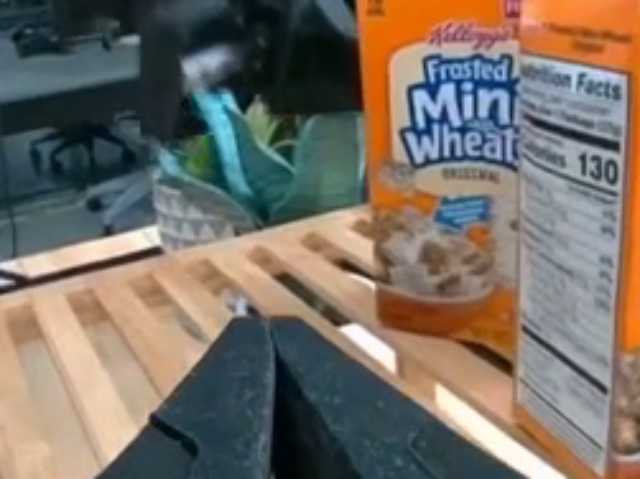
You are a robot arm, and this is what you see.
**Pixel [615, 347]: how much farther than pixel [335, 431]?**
11.6 centimeters.

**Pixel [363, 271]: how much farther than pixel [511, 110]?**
13.2 centimeters.

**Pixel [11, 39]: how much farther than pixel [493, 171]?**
115.8 centimeters.

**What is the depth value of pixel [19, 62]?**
125.6 centimeters.

